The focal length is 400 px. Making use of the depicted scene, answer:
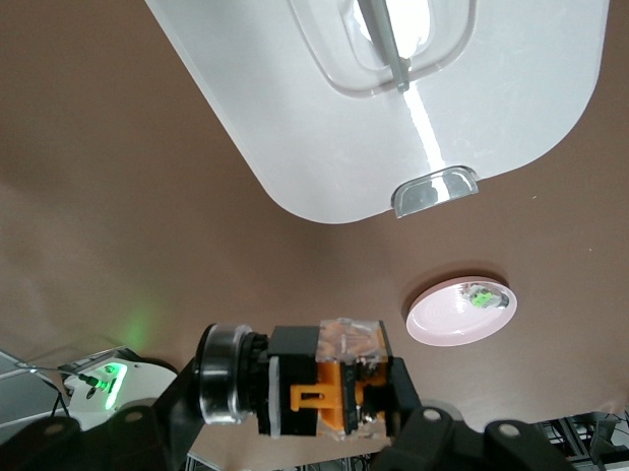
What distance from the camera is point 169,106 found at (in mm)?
402

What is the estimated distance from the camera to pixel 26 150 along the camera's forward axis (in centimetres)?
43.0

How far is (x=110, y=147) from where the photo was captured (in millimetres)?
433

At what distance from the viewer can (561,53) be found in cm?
23.3

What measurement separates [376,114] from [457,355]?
679 millimetres

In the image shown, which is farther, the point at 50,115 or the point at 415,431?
the point at 50,115

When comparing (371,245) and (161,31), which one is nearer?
(161,31)

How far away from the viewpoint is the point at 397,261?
0.585 meters

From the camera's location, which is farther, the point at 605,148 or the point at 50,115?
the point at 605,148

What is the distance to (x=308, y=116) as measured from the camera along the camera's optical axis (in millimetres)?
255

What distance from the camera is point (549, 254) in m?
0.592

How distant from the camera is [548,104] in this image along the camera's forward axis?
255 millimetres

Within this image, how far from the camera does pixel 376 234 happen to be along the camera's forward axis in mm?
543

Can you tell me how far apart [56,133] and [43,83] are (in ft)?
0.175

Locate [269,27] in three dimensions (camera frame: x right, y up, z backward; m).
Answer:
(-0.025, 0.115, -0.219)

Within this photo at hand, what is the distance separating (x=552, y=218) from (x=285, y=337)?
0.530 metres

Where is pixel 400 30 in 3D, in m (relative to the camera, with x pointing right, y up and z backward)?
(0.049, 0.117, -0.224)

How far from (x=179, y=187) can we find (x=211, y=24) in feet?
0.933

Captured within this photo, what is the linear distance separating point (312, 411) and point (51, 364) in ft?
2.666

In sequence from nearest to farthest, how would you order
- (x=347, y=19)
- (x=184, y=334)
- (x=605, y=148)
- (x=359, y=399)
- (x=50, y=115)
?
(x=359, y=399) → (x=347, y=19) → (x=50, y=115) → (x=605, y=148) → (x=184, y=334)

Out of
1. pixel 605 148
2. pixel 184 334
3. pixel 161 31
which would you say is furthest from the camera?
pixel 184 334

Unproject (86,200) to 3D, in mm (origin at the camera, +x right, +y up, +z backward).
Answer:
(-277, 43, -481)

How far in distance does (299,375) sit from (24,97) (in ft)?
1.401
